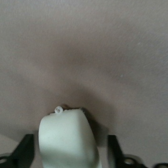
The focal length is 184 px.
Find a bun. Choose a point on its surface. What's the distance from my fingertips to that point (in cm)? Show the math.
Where the fingertips would meet: at (70, 150), depth ≈ 16.4 cm
Bun: at (68, 155), depth ≈ 11.7 cm
Ahead = object depth - fingertip depth = 11.7 - 16.4 = -4.7 cm
Right of the fingertips ≈ 0.2 cm
Down from the fingertips ≈ -1.5 cm
Straight-line distance = √(ahead² + right² + down²) = √((-4.7)² + 0.2² + (-1.5)²) = 4.9 cm
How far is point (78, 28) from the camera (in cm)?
13.0
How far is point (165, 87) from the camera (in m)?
0.14
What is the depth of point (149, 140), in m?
0.16
